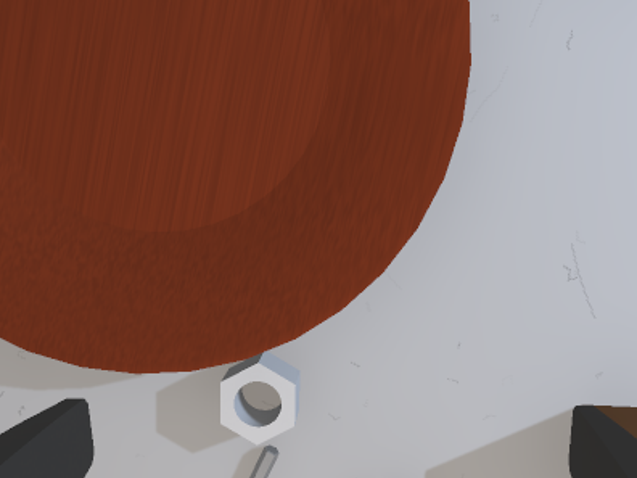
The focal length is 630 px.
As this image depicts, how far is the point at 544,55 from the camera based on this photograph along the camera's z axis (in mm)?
208

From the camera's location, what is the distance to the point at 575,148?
8.34 inches

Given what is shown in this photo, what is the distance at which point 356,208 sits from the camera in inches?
8.17

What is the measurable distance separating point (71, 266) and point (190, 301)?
42 millimetres

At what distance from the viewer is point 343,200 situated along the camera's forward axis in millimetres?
210

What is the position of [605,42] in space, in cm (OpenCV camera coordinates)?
(9.7, -6.7, 20.5)

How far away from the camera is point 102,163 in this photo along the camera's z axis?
223mm

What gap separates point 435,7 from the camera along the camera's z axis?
0.628ft

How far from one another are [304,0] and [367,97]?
0.04 m

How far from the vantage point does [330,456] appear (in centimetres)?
23.8

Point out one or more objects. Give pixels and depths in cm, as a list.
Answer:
- nut (251, 416): 23.0 cm
- plate (153, 79): 21.7 cm

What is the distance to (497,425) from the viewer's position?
0.23 m

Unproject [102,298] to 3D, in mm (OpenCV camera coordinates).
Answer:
(-72, 20, 221)
